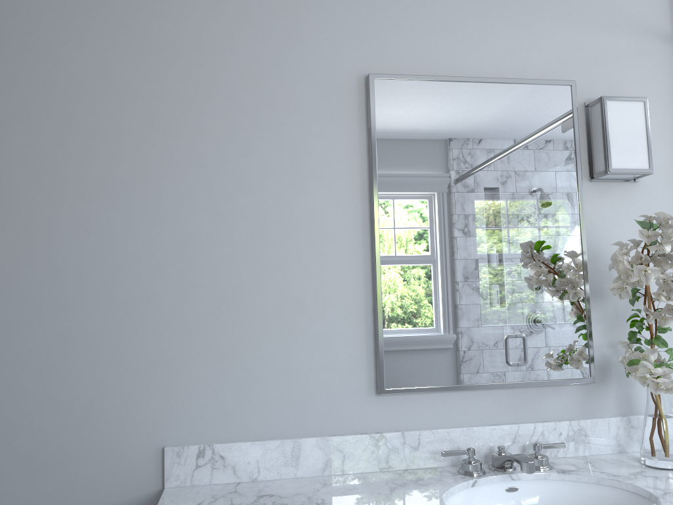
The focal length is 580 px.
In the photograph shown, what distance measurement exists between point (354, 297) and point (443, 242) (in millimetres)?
321

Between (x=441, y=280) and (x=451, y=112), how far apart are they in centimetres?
53

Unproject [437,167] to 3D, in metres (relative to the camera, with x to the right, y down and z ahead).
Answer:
(0.31, -0.26, 1.81)

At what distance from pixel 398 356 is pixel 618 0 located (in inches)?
56.4

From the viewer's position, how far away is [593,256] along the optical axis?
1895 mm

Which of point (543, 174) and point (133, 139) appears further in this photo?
point (543, 174)

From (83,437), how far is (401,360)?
920 millimetres

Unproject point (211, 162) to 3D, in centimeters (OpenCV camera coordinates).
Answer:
(-37, -27, 173)

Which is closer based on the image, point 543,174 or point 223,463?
point 223,463

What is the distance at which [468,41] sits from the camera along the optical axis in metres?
1.90

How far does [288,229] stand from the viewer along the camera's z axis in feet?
5.73

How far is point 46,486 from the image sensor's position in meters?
1.58

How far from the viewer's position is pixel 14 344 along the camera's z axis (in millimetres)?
1599

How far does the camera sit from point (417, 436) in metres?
1.73

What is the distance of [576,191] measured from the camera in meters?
1.88

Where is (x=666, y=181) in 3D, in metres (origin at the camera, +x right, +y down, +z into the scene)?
(1.11, -0.24, 1.96)

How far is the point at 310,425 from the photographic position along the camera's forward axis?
170cm

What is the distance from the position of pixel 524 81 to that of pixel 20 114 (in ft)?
5.02

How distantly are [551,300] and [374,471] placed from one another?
2.48ft

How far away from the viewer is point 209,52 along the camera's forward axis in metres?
1.76

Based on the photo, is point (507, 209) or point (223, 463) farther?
point (507, 209)
